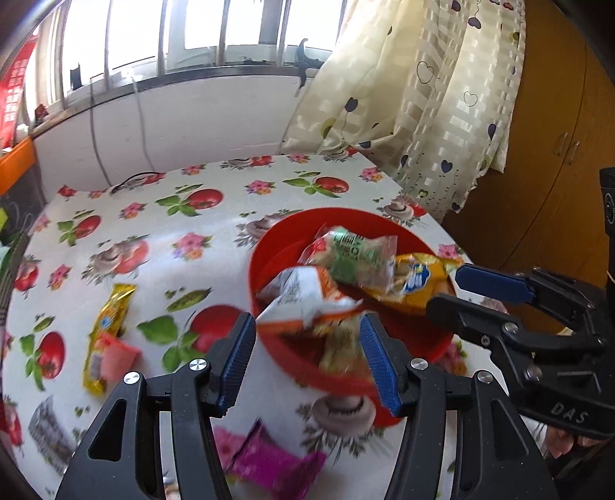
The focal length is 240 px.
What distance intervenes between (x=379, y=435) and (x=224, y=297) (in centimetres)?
21.1

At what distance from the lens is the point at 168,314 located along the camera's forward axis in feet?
0.72

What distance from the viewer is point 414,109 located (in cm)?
39.5

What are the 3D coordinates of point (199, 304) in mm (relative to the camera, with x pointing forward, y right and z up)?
(235, -115, -49)

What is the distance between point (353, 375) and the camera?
0.18m

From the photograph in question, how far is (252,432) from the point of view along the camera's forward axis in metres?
0.14

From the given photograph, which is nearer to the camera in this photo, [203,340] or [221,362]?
[221,362]

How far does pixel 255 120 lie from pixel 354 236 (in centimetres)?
43.9

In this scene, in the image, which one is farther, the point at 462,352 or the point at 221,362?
the point at 462,352

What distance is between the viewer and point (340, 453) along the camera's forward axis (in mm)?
148

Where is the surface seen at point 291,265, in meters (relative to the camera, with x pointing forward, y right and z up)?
(0.284, -0.017, -0.009)

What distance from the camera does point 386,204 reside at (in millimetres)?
425

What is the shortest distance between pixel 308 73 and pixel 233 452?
0.68 m

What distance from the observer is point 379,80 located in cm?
47.2

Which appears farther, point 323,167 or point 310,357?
point 323,167

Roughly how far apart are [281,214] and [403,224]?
0.21 m

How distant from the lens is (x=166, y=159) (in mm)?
470

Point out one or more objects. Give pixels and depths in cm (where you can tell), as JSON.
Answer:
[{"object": "yellow bar", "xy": [110, 319], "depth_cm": 17.7}, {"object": "yellow pack", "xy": [415, 277], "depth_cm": 20.6}, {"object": "magenta pack", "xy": [269, 462]}, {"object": "green pack", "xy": [354, 254], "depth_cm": 23.5}, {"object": "red bowl", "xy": [277, 246], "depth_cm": 27.5}, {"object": "curtain", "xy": [423, 96], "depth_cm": 37.4}]
